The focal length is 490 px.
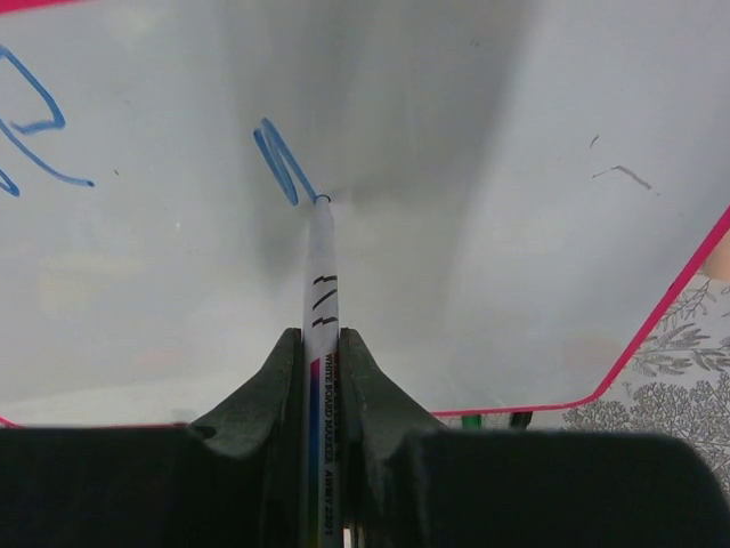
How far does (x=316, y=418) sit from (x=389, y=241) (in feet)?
0.324

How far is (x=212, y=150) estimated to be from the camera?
152mm

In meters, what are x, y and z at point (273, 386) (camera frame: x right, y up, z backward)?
(-0.018, -0.022, -0.095)

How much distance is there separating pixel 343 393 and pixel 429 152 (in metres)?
0.090

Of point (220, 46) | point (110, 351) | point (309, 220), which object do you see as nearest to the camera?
point (220, 46)

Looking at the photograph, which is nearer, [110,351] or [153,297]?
[153,297]

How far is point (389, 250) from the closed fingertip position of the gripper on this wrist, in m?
0.060

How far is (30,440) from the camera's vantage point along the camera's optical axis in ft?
0.103

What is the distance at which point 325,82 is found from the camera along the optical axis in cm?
13.6

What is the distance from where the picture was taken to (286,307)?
227mm

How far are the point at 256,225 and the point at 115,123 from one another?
0.192 ft

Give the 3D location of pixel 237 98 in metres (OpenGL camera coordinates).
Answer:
(-0.036, 0.050, -0.138)

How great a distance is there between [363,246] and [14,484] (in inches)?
6.54

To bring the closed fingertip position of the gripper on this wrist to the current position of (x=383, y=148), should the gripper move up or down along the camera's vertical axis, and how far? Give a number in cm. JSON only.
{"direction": "up", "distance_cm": 5.9}

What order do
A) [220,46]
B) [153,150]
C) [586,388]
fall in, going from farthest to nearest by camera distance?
1. [586,388]
2. [153,150]
3. [220,46]

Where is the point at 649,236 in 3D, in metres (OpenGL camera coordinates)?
(0.108, 0.014, -0.196)

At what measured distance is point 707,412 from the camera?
36.3cm

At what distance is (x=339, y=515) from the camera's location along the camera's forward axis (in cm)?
8.9

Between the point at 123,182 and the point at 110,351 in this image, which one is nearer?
the point at 123,182

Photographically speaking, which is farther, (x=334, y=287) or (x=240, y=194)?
(x=240, y=194)

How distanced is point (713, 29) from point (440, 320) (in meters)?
0.148

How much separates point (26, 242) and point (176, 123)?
0.092 metres

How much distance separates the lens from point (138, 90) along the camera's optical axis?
0.134m

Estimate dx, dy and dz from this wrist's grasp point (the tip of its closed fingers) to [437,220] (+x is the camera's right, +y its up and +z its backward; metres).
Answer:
(0.039, 0.039, -0.035)

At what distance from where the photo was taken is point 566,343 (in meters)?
0.268

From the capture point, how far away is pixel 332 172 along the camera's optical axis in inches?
6.38

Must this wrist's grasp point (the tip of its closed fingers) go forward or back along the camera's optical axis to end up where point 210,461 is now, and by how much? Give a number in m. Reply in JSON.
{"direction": "back", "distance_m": 0.108}
